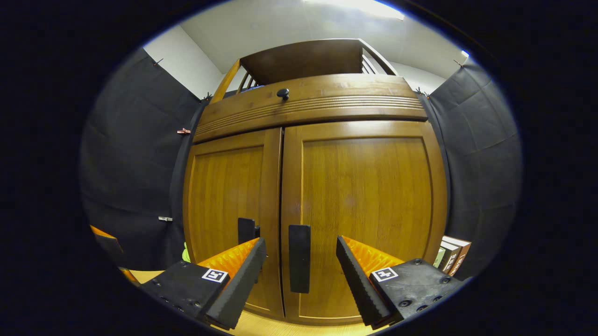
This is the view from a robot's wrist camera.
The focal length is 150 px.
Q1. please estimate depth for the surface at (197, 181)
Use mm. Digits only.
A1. 127

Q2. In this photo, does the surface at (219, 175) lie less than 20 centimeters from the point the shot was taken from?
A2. yes

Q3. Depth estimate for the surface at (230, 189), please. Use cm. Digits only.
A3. 11.3

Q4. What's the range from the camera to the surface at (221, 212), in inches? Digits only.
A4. 4.3

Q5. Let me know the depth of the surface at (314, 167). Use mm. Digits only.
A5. 100

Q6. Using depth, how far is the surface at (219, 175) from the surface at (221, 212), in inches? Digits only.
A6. 1.4

